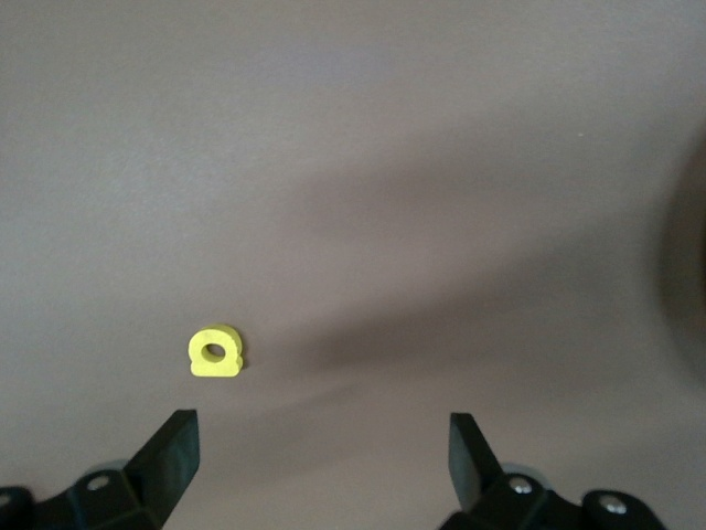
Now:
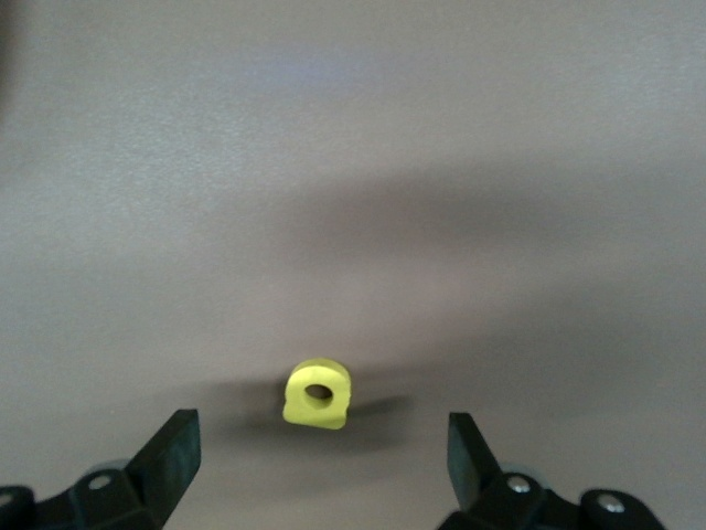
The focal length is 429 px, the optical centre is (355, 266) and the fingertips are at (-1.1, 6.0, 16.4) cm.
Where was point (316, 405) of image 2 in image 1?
[213, 360]
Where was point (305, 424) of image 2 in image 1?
[207, 375]
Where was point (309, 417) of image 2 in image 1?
[210, 370]
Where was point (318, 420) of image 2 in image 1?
[217, 371]
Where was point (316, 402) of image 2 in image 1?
[214, 357]
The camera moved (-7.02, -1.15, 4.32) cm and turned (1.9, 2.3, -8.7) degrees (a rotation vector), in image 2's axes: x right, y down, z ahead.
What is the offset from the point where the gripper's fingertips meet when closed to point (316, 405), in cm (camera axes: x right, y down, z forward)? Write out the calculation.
Match in image 1: (213, 360)
Lens distortion: small
With the camera's turn undone = (213, 360) rotated by (-1.9, -2.3, 8.7) degrees = (179, 352)
Shift in x = 179 - 316 = -137 px
Pixels from centre = 179 - 355 = -176 px
Depth = (focal length · move right - pixels from centre · move ahead) / shift = (429 · (-7.02) - (-176) · 4.32) / (-137) = (-3011.58 - (-760.32)) / (-137) = -2251.26 / (-137) = 16.4 cm
Right of the camera = (x - centre x) · depth / focal length = (316 - 355) · 16.4 / 429 = -1.5 cm
Down from the camera = (y - centre y) · depth / focal length = (405 - 266) · 16.4 / 429 = 5.3 cm
Offset = (right, down, depth) - fingertips = (-1.5, 5.3, 16.4) - (-1.1, 6.0, 16.4) = (-0.4, -0.7, 0.0) cm
Would the fingertips close on that exact spot? yes
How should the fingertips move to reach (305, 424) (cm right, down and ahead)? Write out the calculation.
Match in image 1: (207, 375)
Lens distortion: small
With the camera's turn undone = (207, 375) rotated by (-1.9, -2.3, 8.7) degrees = (170, 366)
Shift in x = 170 - 305 = -135 px
Pixels from centre = 170 - 355 = -185 px
Depth = (focal length · move right - pixels from centre · move ahead) / shift = (429 · (-7.02) - (-185) · 4.32) / (-135) = (-3011.58 - (-799.2)) / (-135) = -2212.38 / (-135) = 16.4 cm
Right of the camera = (x - centre x) · depth / focal length = (305 - 355) · 16.4 / 429 = -1.9 cm
Down from the camera = (y - centre y) · depth / focal length = (424 - 266) · 16.4 / 429 = 6.0 cm
Offset = (right, down, depth) - fingertips = (-1.9, 6.0, 16.4) - (-1.1, 6.0, 16.4) = (-0.8, 0.0, 0.0) cm
Would the fingertips close on that exact spot? yes
